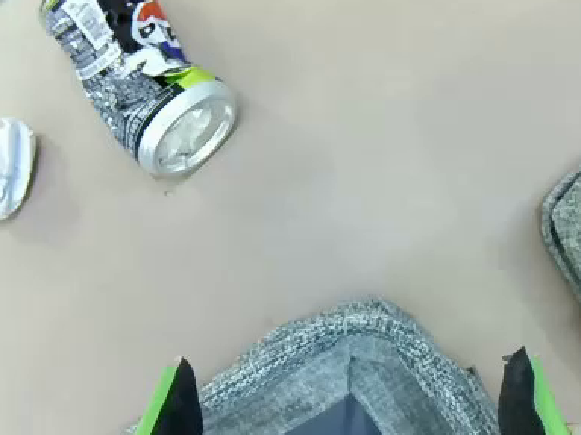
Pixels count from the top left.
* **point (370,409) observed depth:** 8.7 inches.
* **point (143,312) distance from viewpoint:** 10.2 inches.
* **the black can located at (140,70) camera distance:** 9.3 inches.
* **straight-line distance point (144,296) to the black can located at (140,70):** 4.2 inches.
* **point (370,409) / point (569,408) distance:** 3.5 inches.
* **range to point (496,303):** 8.9 inches.
